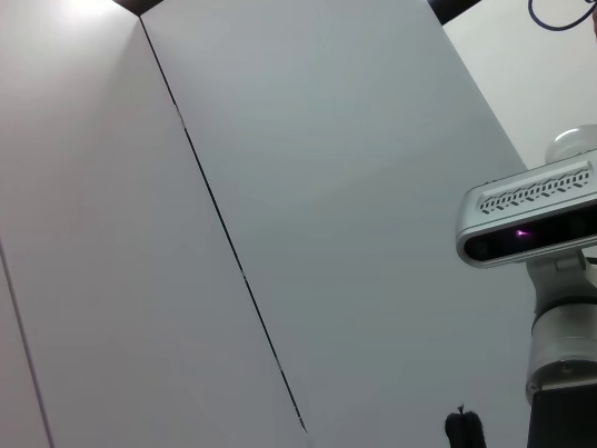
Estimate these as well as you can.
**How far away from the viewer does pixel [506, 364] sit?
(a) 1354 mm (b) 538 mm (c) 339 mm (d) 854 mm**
d

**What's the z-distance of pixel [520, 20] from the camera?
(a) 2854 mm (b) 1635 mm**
a

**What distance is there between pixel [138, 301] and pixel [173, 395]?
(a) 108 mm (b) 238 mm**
a

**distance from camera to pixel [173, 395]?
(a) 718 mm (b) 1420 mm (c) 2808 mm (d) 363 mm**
a

